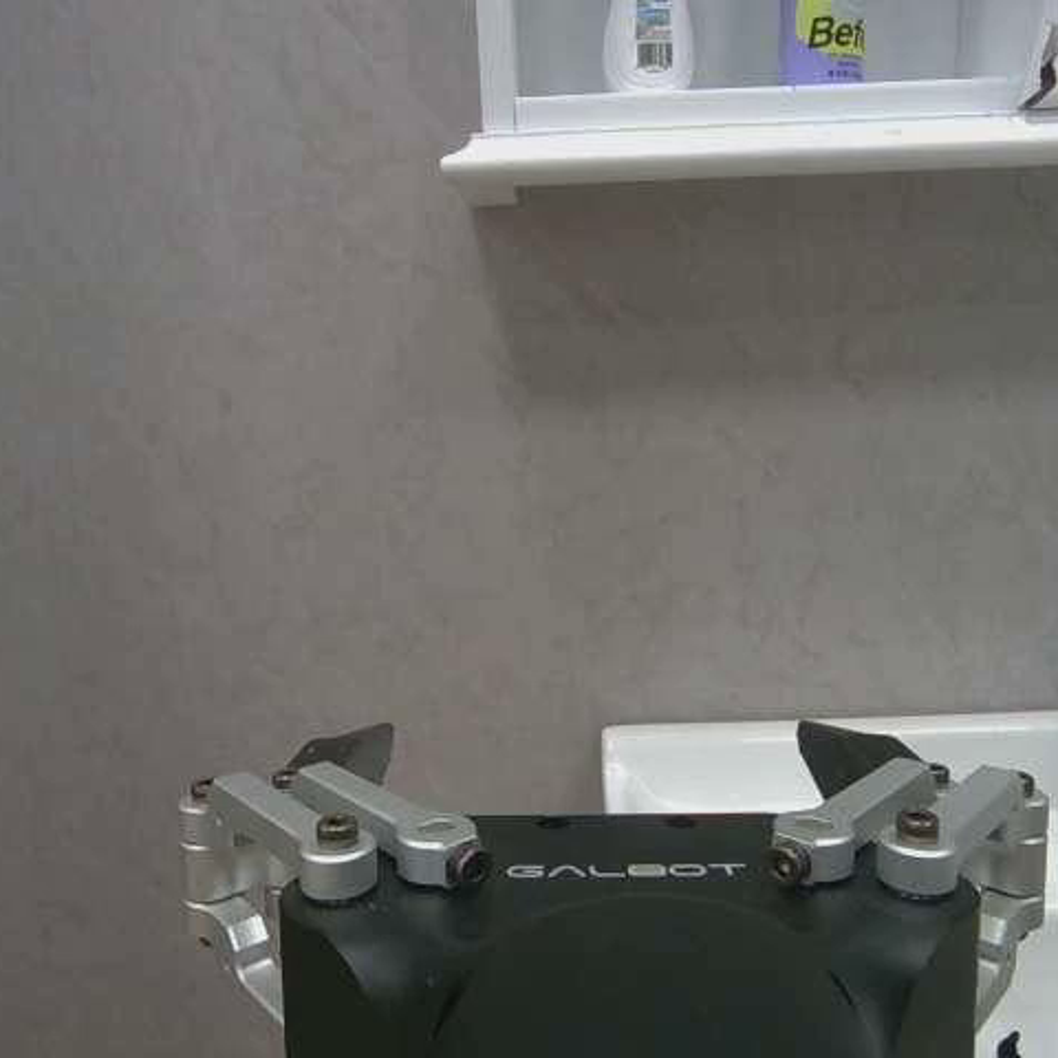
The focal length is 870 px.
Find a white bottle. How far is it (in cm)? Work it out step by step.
Pixel: (649, 49)
Endpoints: (605, 46), (693, 46)
Size in the image = 693 - 605 = 88 px
Physical size ≈ 4.7 cm
Depth = focal length · physical size / size in the image = 870 · 4.7 / 88 = 46.5 cm
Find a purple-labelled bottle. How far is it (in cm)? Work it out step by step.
Pixel: (821, 31)
Endpoints: (781, 42), (865, 42)
Size in the image = 865 - 781 = 84 px
Physical size ≈ 4.3 cm
Depth = focal length · physical size / size in the image = 870 · 4.3 / 84 = 44.5 cm
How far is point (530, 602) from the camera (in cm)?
61.8
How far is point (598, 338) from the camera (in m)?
0.567
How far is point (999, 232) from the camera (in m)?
0.544
